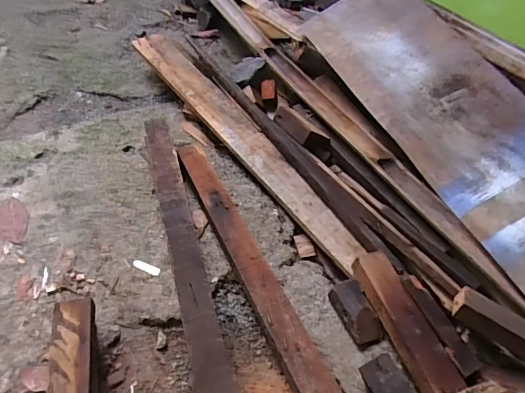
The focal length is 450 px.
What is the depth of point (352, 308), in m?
0.83
